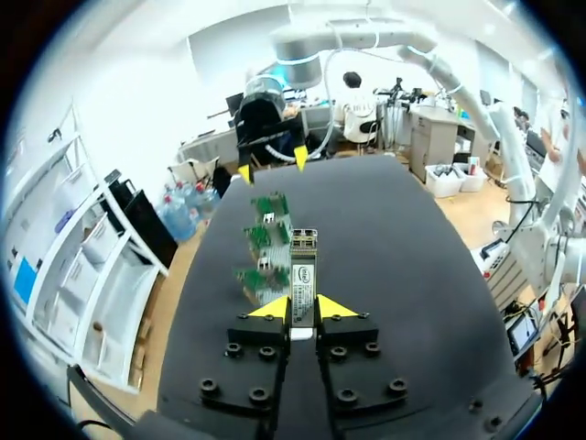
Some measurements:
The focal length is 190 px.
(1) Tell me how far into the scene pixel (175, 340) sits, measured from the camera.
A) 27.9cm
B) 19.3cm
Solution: A
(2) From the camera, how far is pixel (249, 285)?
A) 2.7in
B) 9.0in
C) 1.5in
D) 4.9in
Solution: B
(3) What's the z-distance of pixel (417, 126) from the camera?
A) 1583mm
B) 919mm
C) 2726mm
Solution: A
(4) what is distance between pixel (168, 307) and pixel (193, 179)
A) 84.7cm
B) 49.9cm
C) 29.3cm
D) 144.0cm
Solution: D
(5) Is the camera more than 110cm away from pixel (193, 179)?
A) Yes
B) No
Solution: A
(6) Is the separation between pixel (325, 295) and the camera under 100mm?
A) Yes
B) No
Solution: B
